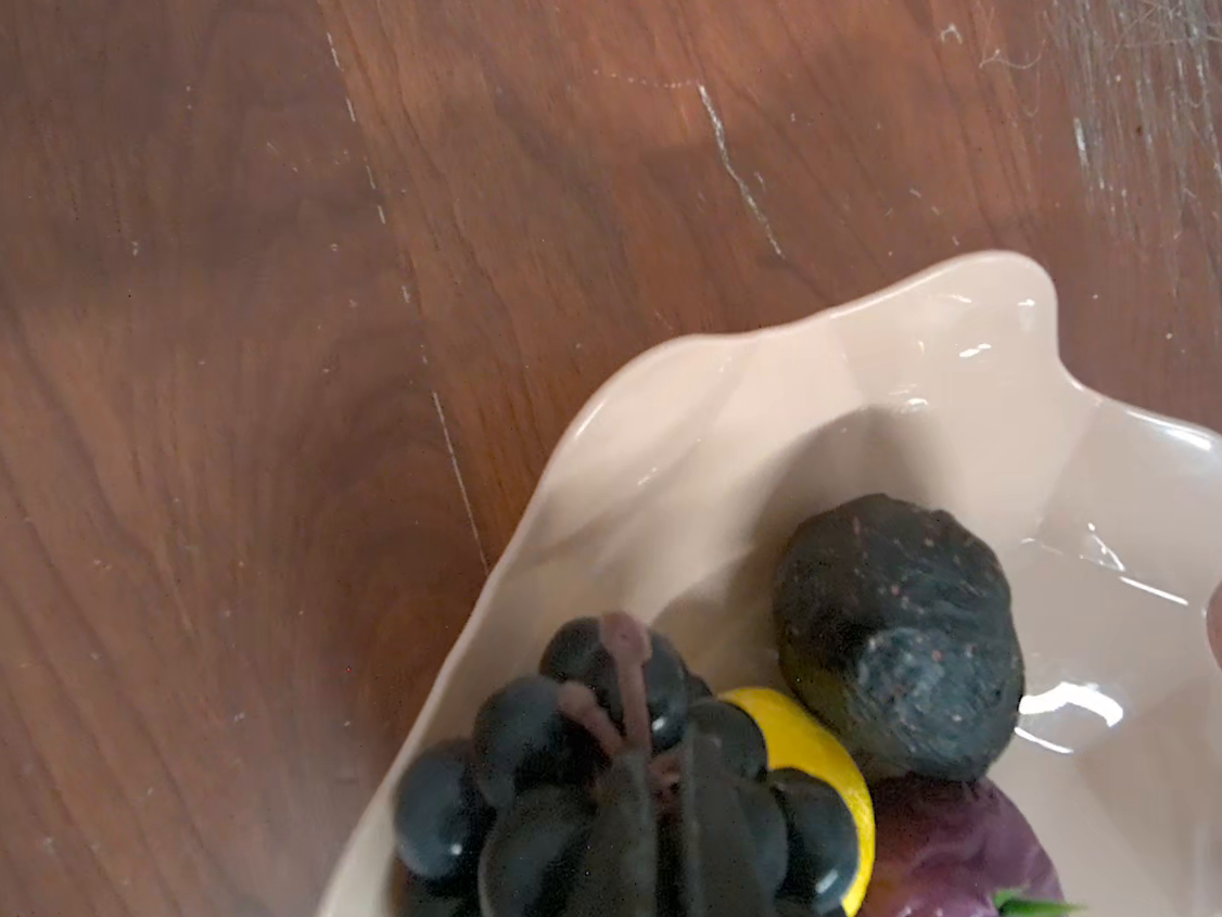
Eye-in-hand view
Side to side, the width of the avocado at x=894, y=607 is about 6 cm.
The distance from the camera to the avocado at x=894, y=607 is 17 cm.
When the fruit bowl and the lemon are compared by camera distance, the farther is the fruit bowl.
